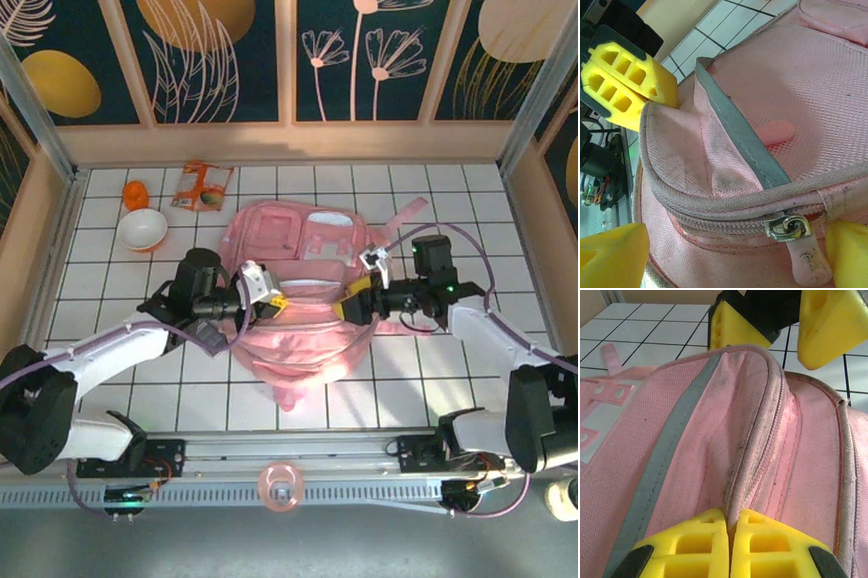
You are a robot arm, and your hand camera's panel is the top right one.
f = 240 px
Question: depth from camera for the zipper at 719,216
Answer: 8.5 cm.

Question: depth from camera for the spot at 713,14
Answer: 60.4 cm.

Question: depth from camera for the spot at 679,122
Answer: 13.7 cm.

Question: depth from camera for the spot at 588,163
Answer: 45.4 cm.

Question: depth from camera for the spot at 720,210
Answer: 8.4 cm.

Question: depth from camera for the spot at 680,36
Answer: 67.6 cm.

